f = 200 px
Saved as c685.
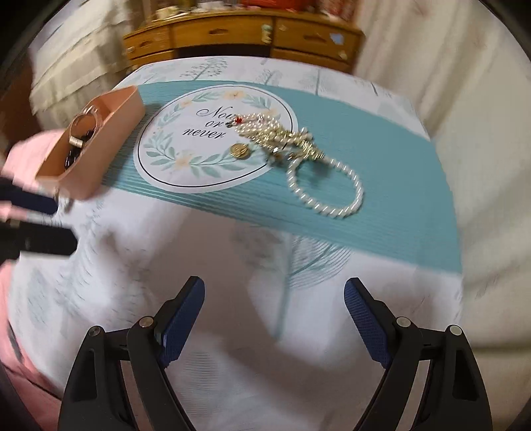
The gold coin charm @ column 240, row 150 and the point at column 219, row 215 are 7.3 centimetres apart.
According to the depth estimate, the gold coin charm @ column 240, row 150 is 19.1 centimetres from the camera.
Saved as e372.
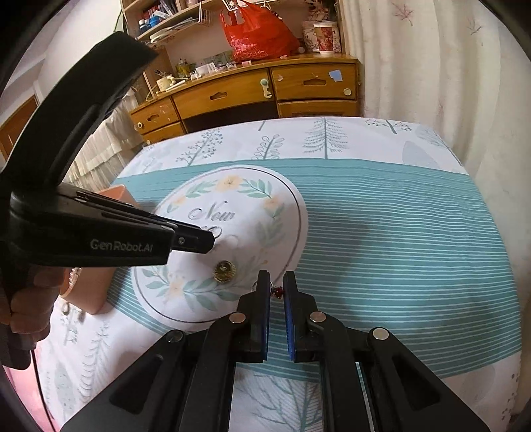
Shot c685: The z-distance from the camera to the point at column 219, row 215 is 16.4 centimetres.
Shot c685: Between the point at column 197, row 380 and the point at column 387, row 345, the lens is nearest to the point at column 387, row 345.
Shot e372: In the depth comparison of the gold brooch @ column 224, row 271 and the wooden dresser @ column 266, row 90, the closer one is the gold brooch.
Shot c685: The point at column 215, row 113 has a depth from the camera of 21.6 centimetres.
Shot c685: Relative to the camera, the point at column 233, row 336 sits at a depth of 12.9 centimetres.
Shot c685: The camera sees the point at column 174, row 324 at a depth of 7.0 centimetres.
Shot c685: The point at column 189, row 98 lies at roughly 22.9 centimetres from the camera.
